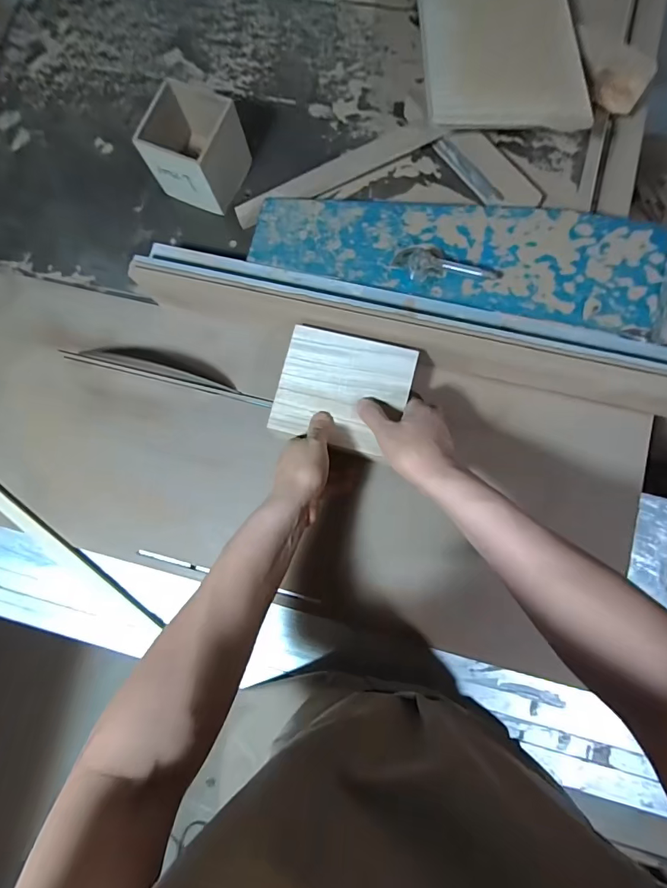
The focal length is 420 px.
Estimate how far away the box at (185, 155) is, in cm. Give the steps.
Opposite edges: (141, 118), (248, 171)
Physical span: about 16.9 cm
Span in the image = sqrt((248 - 141)^2 + (171 - 118)^2) = 119 px
Depth = focal length * physical span / span in the image = 420 * 16.9 / 119 = 59.6 cm
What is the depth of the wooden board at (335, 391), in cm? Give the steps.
Opposite edges: (280, 374), (406, 406)
Physical span: about 16.1 cm
Span in the image = sqrt((406 - 280)^2 + (406 - 374)^2) = 130 px
Depth = focal length * physical span / span in the image = 420 * 16.1 / 130 = 52.0 cm
